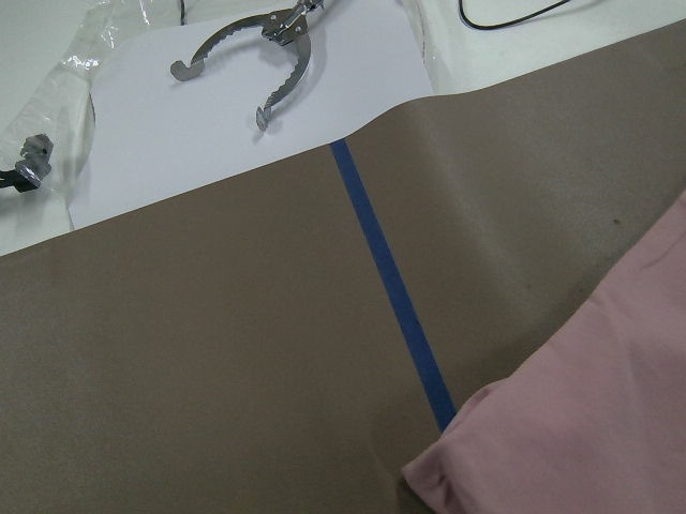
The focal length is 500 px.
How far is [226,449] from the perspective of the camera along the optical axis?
0.241 metres

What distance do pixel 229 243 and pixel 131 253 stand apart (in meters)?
0.063

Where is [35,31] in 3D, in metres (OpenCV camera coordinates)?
(-0.377, -0.280, 0.607)

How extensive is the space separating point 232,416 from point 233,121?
12.35 inches

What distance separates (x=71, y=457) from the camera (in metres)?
0.252

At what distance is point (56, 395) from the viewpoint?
10.61 inches

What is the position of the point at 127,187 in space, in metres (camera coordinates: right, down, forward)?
(-0.199, -0.066, 0.458)

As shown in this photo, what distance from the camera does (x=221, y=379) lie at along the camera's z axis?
0.258 m

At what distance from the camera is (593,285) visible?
0.249 metres

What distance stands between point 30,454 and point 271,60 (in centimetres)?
40.2

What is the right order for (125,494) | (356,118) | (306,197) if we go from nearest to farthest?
1. (125,494)
2. (306,197)
3. (356,118)

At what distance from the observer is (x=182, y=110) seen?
494mm

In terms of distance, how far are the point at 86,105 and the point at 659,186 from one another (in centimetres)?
52.3

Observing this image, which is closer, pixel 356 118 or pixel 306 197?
pixel 306 197

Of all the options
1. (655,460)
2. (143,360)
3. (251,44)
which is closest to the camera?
(655,460)

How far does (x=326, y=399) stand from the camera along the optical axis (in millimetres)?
244

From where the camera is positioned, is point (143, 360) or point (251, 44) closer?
point (143, 360)

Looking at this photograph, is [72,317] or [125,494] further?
[72,317]

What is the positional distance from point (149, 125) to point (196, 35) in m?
0.127

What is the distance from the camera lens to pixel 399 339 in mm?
252

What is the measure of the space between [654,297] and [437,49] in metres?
0.341

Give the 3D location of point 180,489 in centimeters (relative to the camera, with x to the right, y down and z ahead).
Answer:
(-7.7, 10.9, 23.6)

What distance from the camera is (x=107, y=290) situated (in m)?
0.295
